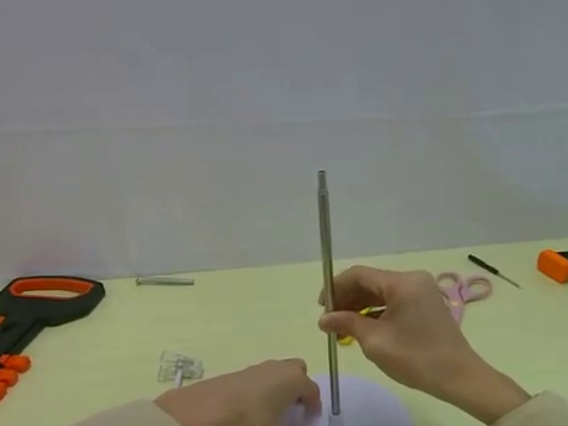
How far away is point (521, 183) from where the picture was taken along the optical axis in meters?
0.695

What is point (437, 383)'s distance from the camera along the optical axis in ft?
1.147

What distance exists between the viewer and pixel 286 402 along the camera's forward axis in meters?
0.405

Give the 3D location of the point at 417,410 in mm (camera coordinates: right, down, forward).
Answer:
(116, 190, 490)

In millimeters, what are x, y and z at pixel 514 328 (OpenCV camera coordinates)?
(230, 127, 568)

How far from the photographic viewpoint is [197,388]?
14.84 inches

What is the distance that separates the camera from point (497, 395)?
346mm

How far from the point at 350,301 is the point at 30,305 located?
1.406ft

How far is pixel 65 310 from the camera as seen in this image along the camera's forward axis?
653 millimetres

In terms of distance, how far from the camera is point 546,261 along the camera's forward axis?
645 millimetres

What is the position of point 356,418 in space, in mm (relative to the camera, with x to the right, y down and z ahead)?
(62, 195, 480)

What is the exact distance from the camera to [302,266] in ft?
2.351

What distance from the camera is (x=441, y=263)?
0.688 metres
